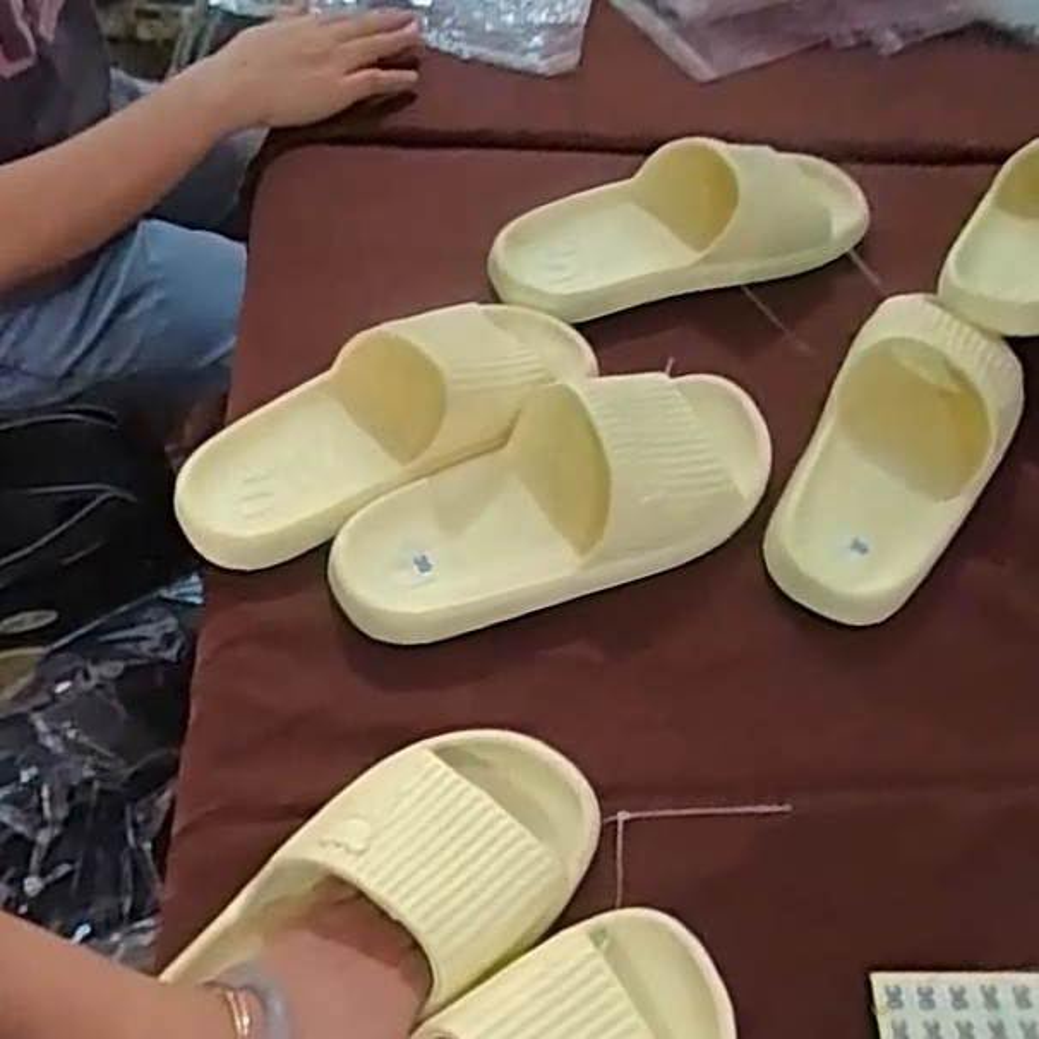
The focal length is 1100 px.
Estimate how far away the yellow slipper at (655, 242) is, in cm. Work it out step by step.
Opposite edges: (488, 276), (863, 192)
Real size across the line of sight ≈ 25.2 cm
Size in the image = √((863 - 488)² + (276 - 192)²) = 384 px
Distance from the camera = focal length × real size / size in the image = 1100 × 25.2 / 384 = 72.2 cm
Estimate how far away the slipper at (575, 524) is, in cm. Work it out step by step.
Opposite edges: (326, 566), (768, 429)
Real size across the line of sight ≈ 24.6 cm
Size in the image = √((768 - 326)² + (566 - 429)²) = 463 px
Distance from the camera = focal length × real size / size in the image = 1100 × 24.6 / 463 = 58.4 cm
